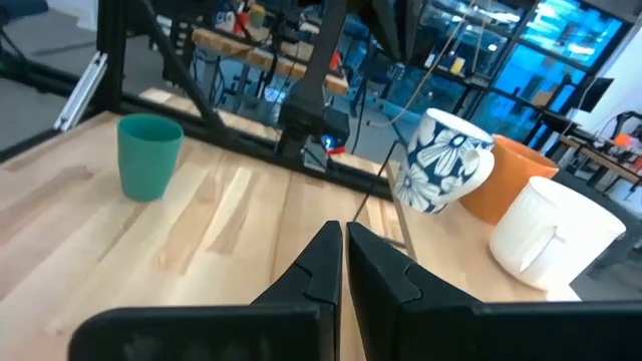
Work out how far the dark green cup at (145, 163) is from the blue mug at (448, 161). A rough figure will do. I get 14 inches.
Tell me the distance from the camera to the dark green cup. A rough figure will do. Roughly 16 inches from the viewpoint.
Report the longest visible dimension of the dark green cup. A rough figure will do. 5 inches end to end.
